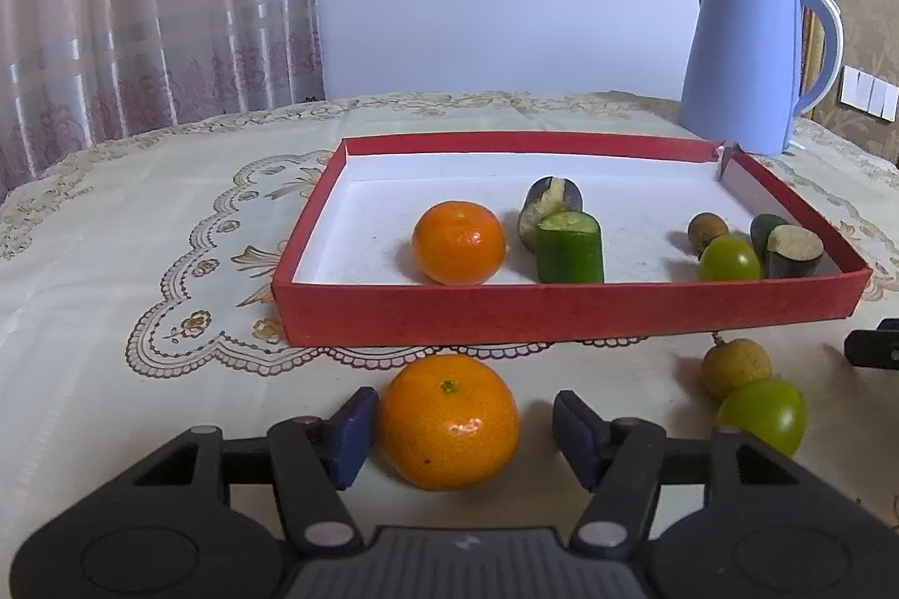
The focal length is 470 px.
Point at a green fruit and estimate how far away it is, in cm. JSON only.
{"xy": [769, 409], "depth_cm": 12.9}
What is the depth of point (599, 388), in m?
0.180
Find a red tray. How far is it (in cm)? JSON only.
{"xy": [641, 208], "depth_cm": 30.9}
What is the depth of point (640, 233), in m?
0.282
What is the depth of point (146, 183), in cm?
36.7
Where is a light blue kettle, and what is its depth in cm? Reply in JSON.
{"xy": [742, 95], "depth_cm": 44.6}
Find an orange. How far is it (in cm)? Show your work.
Location: (446, 411)
Edges: (378, 425), (518, 418)
Apparent size = √((518 - 378)² + (425 - 418)²) = 140 px
True size ≈ 4.2 cm
Distance from the camera = focal length · true size / apparent size = 470 · 4.2 / 140 = 14.1 cm
